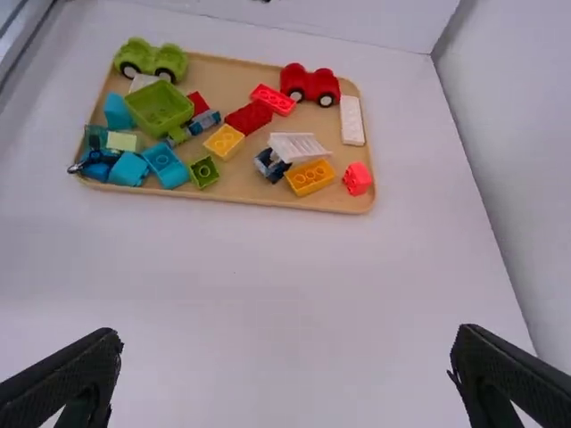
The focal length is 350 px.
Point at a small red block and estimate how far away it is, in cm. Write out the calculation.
Location: (280, 102)
Edge pixels: (255, 88), (292, 110)
Apparent size = sqrt((292 - 255)^2 + (110 - 88)^2) = 43 px
True size ≈ 6.8 cm
Depth = focal length * true size / apparent size = 350 * 6.8 / 43 = 55.3 cm
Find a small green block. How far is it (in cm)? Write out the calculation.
Location: (205, 174)
Edge pixels: (197, 160), (209, 184)
Apparent size = sqrt((209 - 197)^2 + (184 - 160)^2) = 27 px
True size ≈ 3.2 cm
Depth = focal length * true size / apparent size = 350 * 3.2 / 27 = 41.5 cm
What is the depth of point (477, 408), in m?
0.083
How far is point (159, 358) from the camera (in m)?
0.331
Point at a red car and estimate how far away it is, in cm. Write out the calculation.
Location: (318, 86)
Edge pixels: (280, 80), (339, 90)
Apparent size = sqrt((339 - 280)^2 + (90 - 80)^2) = 60 px
True size ≈ 9.2 cm
Depth = focal length * true size / apparent size = 350 * 9.2 / 60 = 53.7 cm
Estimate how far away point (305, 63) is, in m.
0.610
